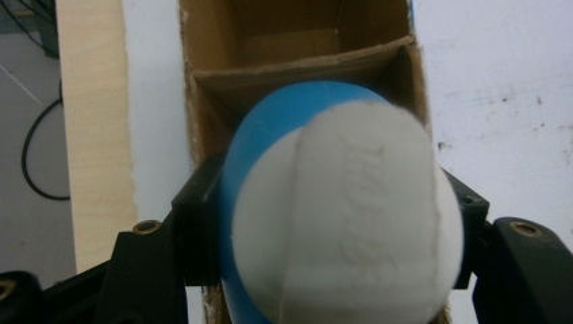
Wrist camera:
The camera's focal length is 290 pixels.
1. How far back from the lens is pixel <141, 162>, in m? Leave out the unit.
0.298
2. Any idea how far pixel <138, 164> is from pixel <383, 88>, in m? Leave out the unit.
0.252
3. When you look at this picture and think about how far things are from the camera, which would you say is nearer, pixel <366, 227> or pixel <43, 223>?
pixel <366, 227>
